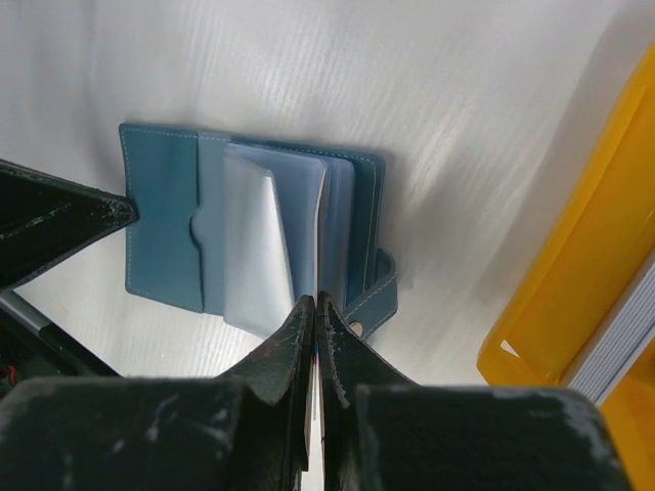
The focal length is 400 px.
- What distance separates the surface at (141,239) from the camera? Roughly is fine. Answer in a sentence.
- From where the picture was taken, the surface at (141,239) is about 0.24 m away.
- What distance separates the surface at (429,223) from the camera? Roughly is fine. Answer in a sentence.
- From where the picture was taken, the surface at (429,223) is about 0.17 m away.
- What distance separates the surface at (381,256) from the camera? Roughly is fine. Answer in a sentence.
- From where the picture was taken, the surface at (381,256) is about 0.18 m away.
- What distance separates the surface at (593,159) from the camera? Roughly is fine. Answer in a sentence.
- From where the picture was taken, the surface at (593,159) is about 0.12 m away.
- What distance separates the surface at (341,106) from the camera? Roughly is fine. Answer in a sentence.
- From where the picture was taken, the surface at (341,106) is about 0.17 m away.
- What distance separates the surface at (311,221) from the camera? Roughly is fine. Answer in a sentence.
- From where the picture was taken, the surface at (311,221) is about 0.17 m away.
